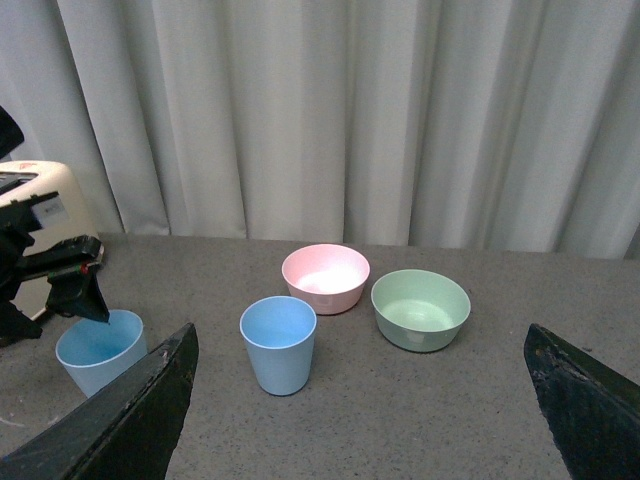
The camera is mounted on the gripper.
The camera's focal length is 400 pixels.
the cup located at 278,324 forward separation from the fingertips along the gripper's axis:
10.5 in
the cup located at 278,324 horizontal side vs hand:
left
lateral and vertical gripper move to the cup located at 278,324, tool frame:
2.2 in to the left; 9.1 in down
